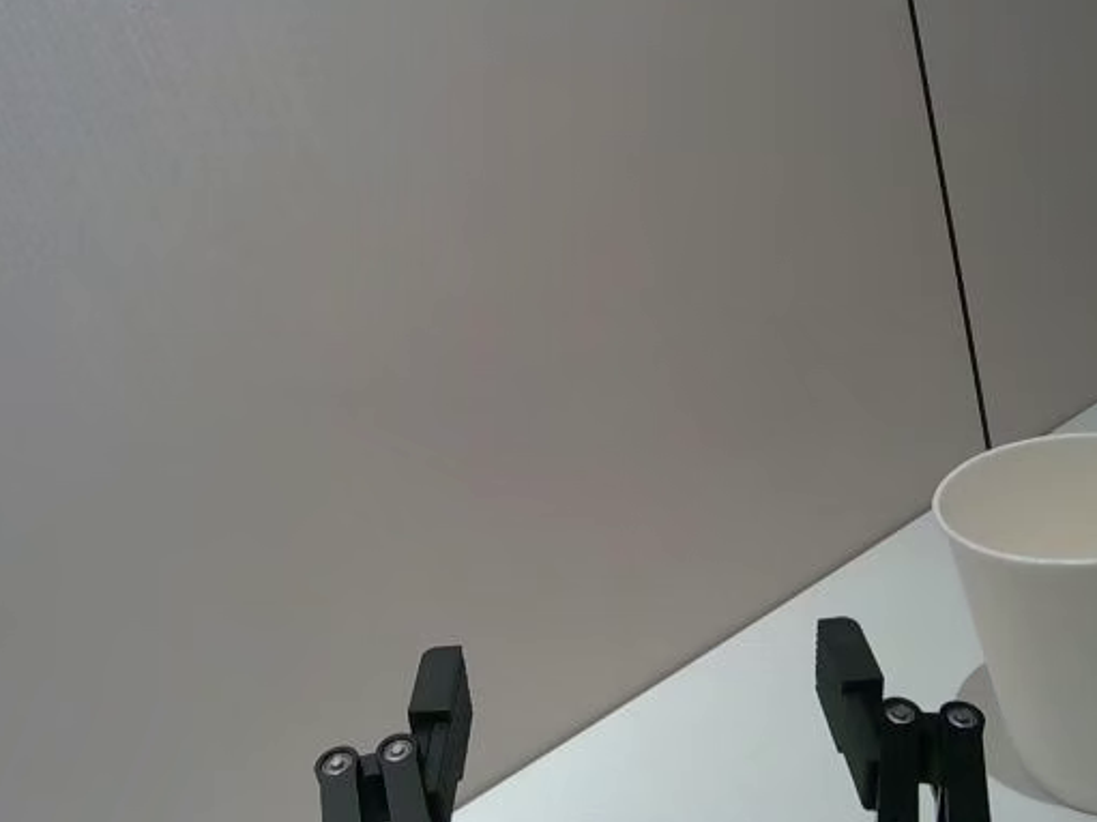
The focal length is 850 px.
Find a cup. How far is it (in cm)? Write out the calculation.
Position in the image: (1085, 537)
Opposite edges: (1081, 434), (1081, 810)
Size in the image = 810 - 434 = 376 px
Real size ≈ 12.6 cm
Distance from the camera = focal length × real size / size in the image = 850 × 12.6 / 376 = 28.5 cm
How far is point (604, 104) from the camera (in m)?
0.37
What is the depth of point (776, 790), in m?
0.34
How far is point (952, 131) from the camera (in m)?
0.47
